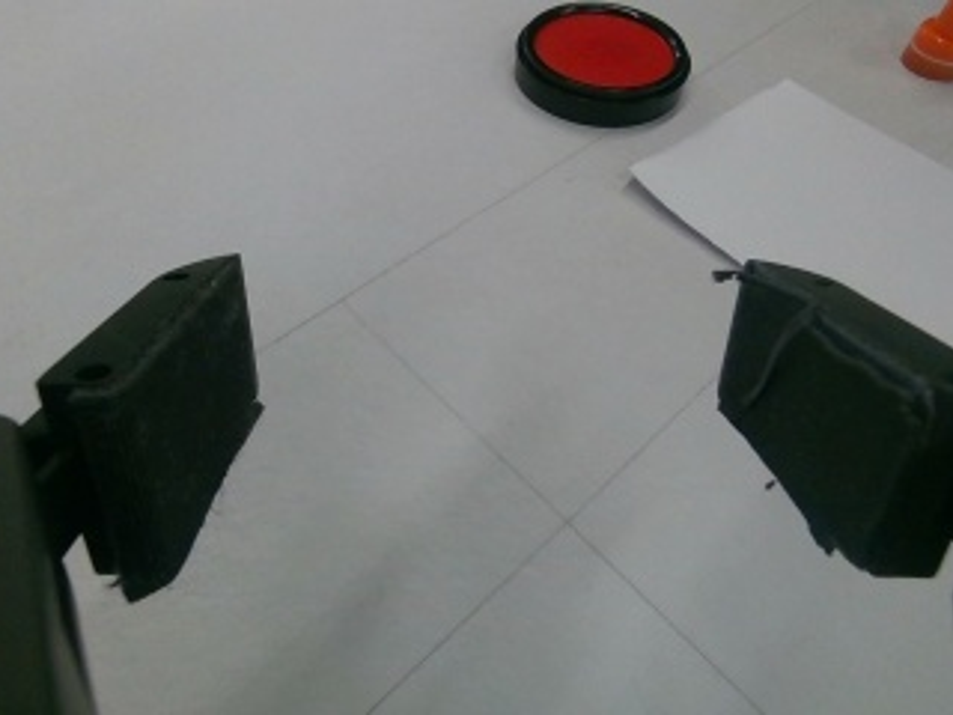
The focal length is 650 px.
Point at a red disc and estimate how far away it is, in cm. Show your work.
Location: (597, 49)
Endpoints: (534, 50), (671, 50)
Span in pixels = 671 - 534 = 137 px
Physical span ≈ 5.5 cm
Distance = focal length * physical span / span in pixels = 650 * 5.5 / 137 = 26.1 cm
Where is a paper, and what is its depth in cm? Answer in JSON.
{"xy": [808, 195], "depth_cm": 22.9}
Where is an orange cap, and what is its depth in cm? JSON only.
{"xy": [948, 43], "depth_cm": 26.5}
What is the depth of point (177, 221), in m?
0.212
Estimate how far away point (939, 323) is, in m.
0.197
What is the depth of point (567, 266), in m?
0.207
